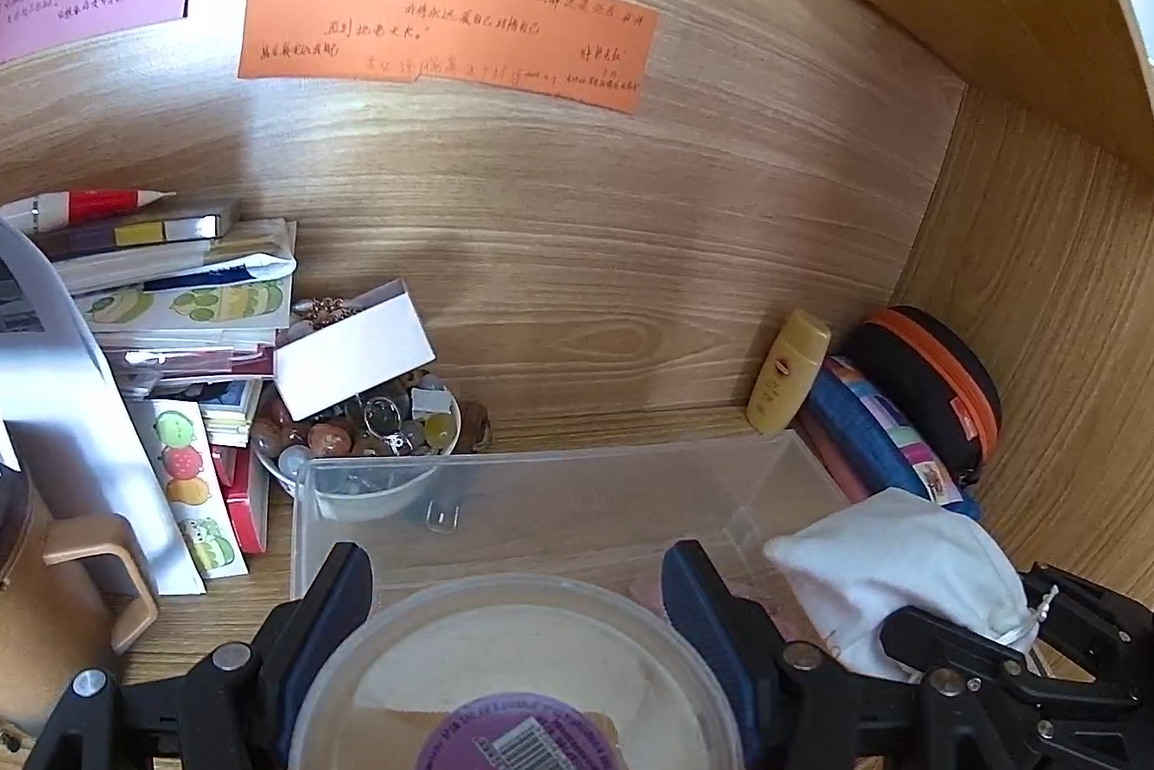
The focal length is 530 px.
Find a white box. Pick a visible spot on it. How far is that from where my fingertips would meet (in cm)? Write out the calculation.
Where the fingertips would meet: at (519, 553), depth ≈ 13.1 cm
White box: at (377, 345), depth ≈ 22.3 cm
Forward = object depth - fingertip depth = 22.3 - 13.1 = 9.2 cm
Right of the fingertips ≈ -6.1 cm
Down from the fingertips ≈ -6.5 cm
Straight-line distance = sqrt(forward^2 + right^2 + down^2) = sqrt(9.2^2 + (-6.1)^2 + (-6.5)^2) = 12.8 cm
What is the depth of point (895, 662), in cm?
12.8
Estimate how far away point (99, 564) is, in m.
0.165
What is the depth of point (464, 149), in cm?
24.8
